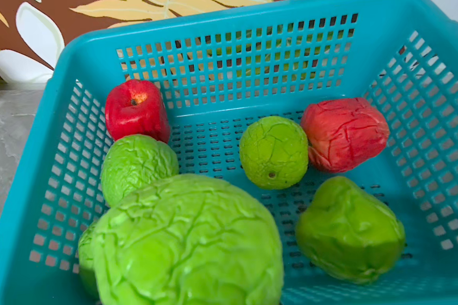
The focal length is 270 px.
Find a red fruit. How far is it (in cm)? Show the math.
Location: (347, 130)
Edges: (338, 99), (354, 166)
Size in pixels = sqrt((354 - 338)**2 + (166 - 99)**2) = 69 px
Physical size ~ 6.0 cm
Depth = focal length * physical size / size in pixels = 270 * 6.0 / 69 = 23.5 cm
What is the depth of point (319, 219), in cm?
19.5
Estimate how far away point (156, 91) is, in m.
0.273
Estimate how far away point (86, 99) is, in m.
0.273
